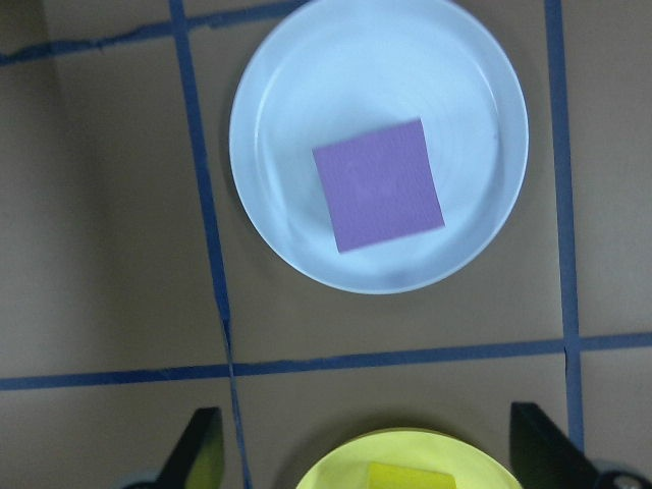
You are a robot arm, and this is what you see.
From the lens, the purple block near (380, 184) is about 31.4 centimetres away.
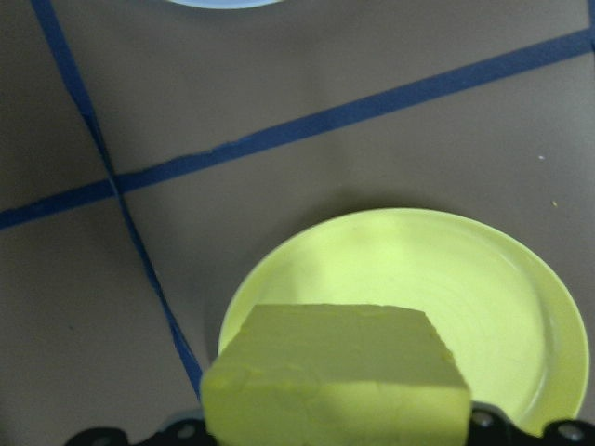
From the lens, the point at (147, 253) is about 25.3 centimetres away.
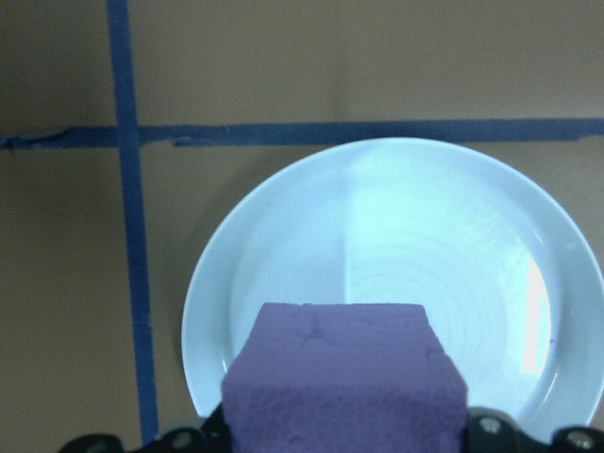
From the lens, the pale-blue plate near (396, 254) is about 21.7 centimetres away.
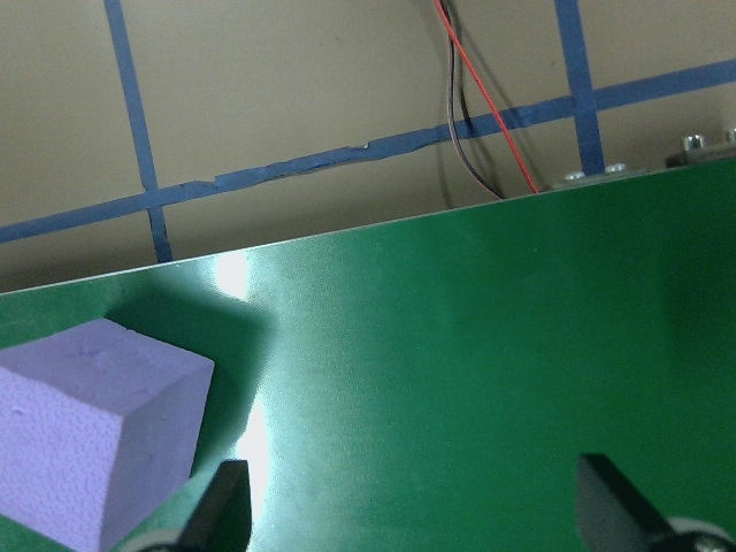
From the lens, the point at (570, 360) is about 20.0 centimetres away.
